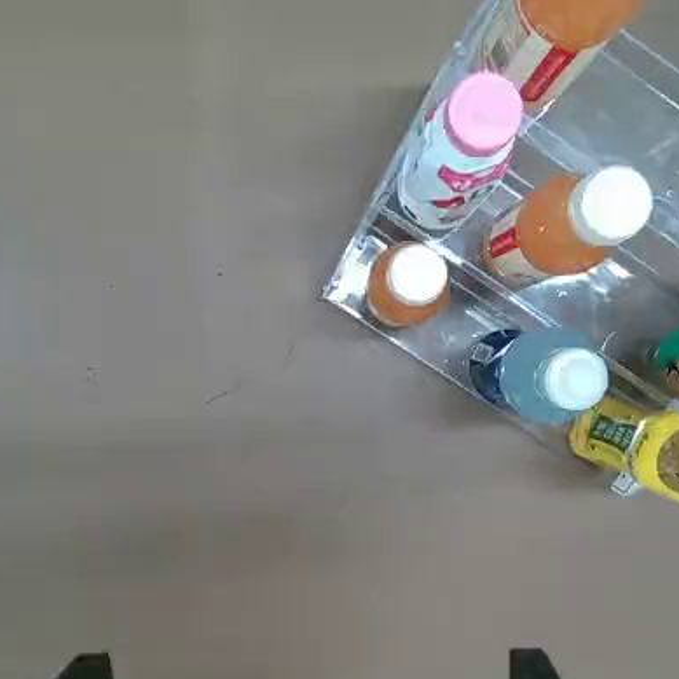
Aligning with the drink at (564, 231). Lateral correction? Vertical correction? 12.6cm right; 13.3cm up
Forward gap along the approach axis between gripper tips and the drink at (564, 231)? roughly 24.2cm
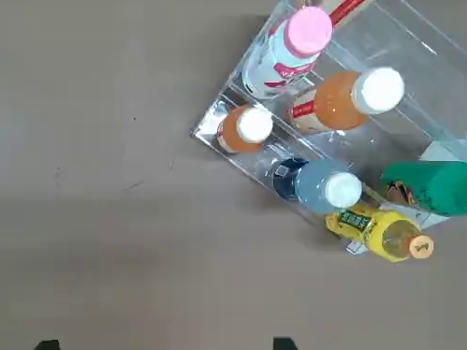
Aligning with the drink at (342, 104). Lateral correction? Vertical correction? 15.7cm right; 13.9cm up
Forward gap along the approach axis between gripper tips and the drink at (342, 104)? roughly 21.8cm
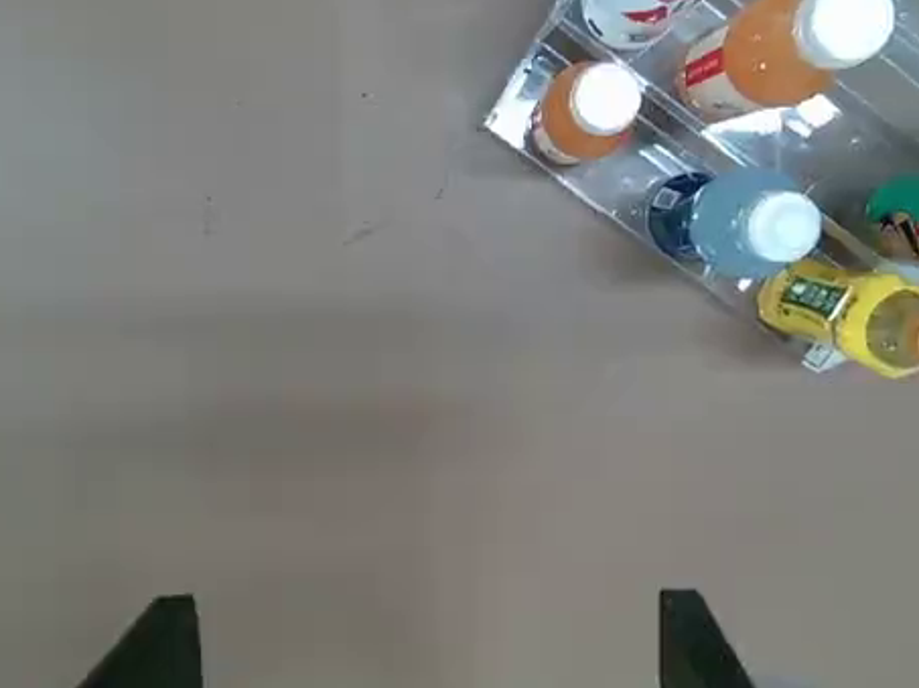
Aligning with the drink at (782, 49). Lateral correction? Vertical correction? 15.7cm right; 16.1cm up
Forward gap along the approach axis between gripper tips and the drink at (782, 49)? roughly 25.0cm
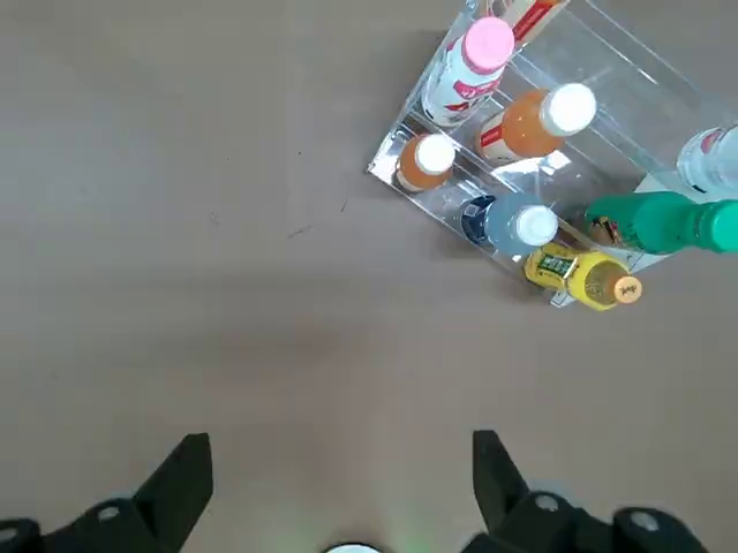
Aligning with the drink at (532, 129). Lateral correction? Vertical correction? 15.0cm right; 15.7cm up
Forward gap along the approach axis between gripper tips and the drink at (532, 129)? roughly 25.6cm
